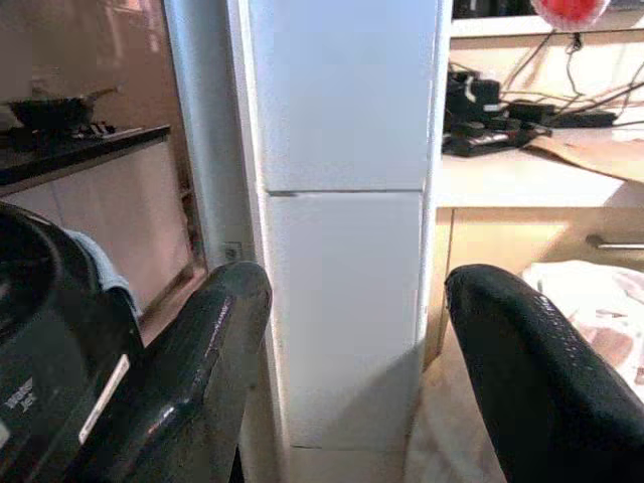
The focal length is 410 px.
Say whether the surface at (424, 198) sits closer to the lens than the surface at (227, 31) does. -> no
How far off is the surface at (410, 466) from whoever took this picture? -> 34.6 cm
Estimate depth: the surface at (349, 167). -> 30.1 cm
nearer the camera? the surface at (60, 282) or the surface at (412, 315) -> the surface at (60, 282)
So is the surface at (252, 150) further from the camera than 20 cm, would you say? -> yes
